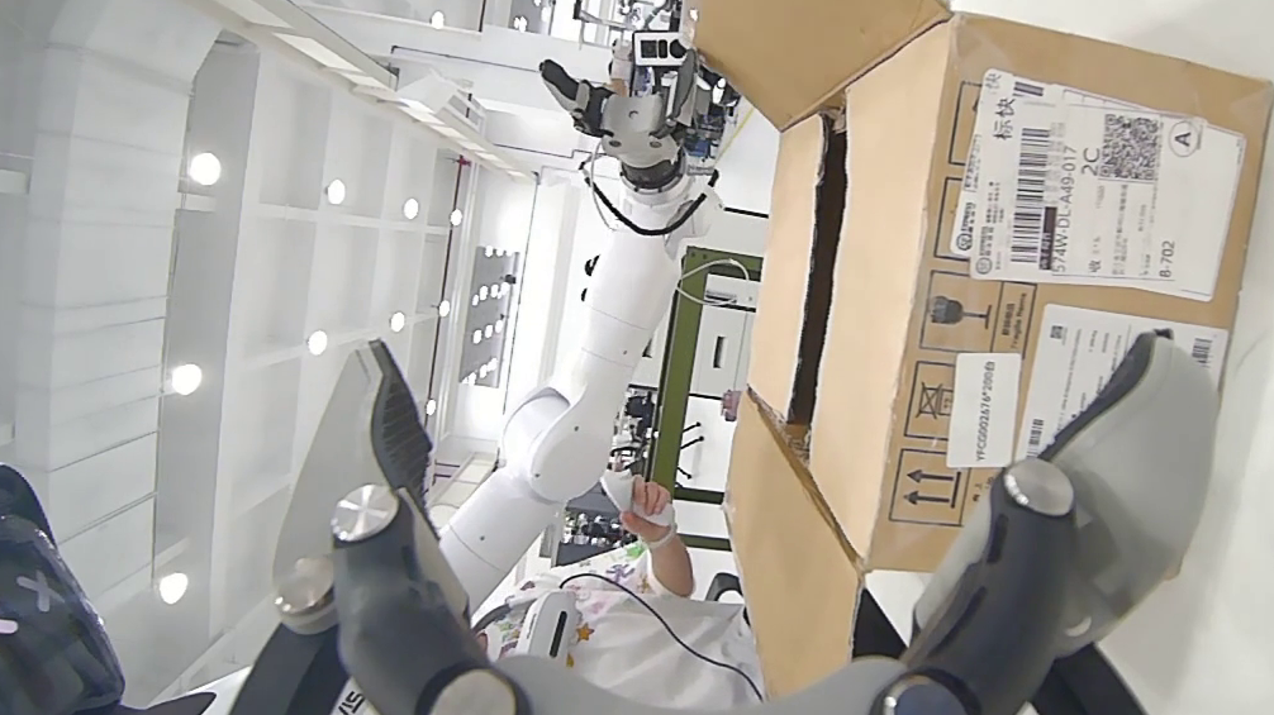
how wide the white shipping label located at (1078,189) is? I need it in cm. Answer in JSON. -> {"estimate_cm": 7.9}
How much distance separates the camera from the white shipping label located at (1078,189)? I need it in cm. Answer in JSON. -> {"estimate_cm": 25.7}
